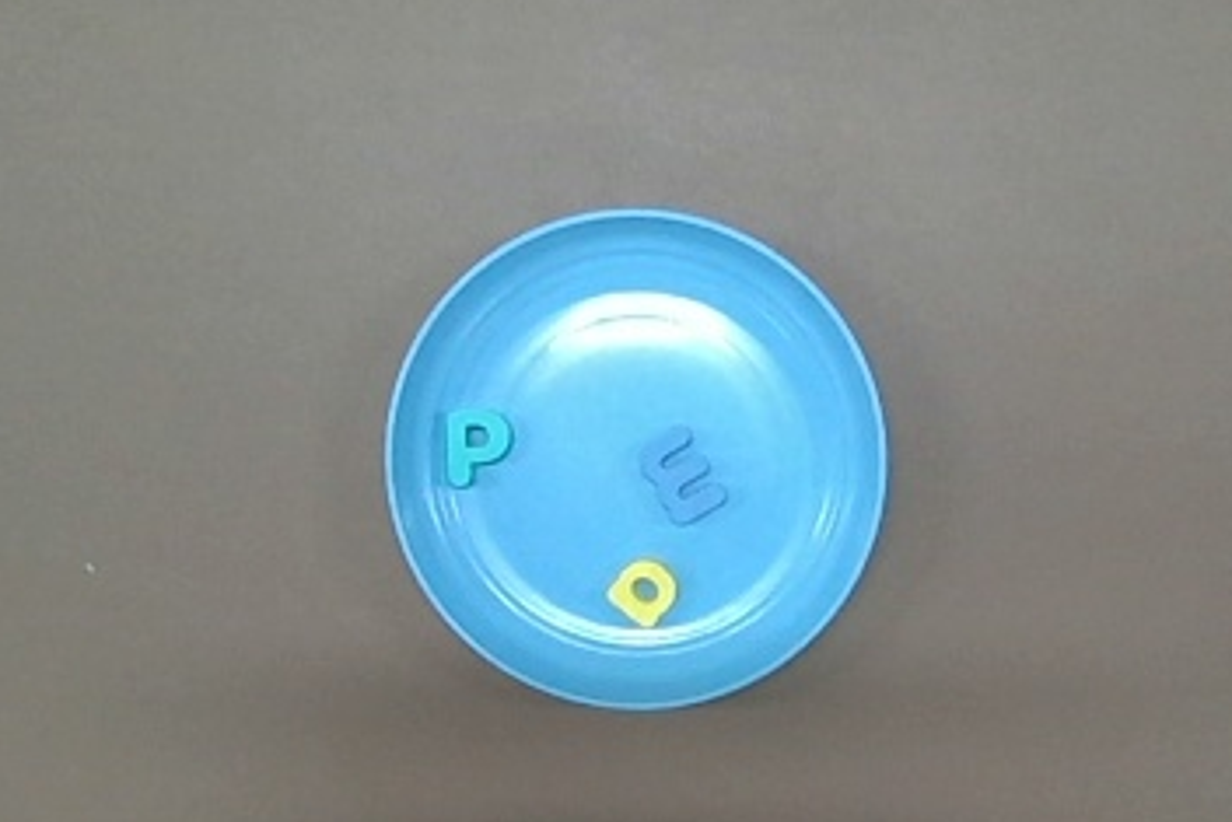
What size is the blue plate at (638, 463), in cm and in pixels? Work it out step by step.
Real span ≈ 19.7 cm
Edges: (635, 211), (635, 708)
Apparent span = 708 - 211 = 497 px
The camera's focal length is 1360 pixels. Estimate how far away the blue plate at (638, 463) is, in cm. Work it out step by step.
Depth = focal length · real span / apparent span = 1360 · 19.7 / 497 = 53.9 cm
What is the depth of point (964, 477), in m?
0.561
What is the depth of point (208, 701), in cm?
57.0
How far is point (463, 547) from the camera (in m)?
0.551
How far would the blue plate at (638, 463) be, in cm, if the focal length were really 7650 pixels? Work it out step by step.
Depth = focal length · real span / apparent span = 7650 · 19.7 / 497 = 303.2 cm
